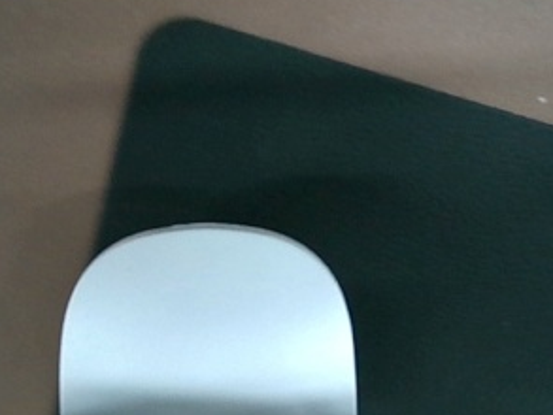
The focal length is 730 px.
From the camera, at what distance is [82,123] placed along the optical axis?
17.0 cm

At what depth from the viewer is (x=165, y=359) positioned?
14.5 centimetres

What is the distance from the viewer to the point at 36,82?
16.6 centimetres

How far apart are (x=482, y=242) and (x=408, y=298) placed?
0.079 feet

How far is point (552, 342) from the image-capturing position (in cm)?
20.2

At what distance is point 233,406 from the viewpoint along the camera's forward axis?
0.147 metres

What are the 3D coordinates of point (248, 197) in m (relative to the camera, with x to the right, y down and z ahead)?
(-0.007, -0.003, 0.180)

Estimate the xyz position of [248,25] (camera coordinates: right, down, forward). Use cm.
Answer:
(-0.6, -4.1, 16.4)

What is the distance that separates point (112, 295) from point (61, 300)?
2.05 inches

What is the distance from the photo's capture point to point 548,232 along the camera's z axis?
0.189 m

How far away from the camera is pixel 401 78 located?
171 millimetres

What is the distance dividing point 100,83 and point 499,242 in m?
0.107

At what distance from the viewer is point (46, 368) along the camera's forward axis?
19.7cm

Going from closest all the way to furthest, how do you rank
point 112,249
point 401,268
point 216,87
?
point 112,249 → point 216,87 → point 401,268

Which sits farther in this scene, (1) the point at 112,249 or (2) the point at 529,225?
(2) the point at 529,225

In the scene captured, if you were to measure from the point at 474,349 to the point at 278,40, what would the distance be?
0.100 meters

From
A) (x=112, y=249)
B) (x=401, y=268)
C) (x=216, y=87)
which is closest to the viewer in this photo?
(x=112, y=249)

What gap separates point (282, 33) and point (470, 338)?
0.097 meters

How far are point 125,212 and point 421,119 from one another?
75mm

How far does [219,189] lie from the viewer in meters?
0.179

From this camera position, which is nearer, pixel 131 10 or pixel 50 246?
pixel 131 10

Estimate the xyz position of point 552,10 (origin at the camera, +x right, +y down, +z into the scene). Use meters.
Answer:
(0.063, -0.045, 0.167)

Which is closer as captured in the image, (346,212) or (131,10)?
(131,10)
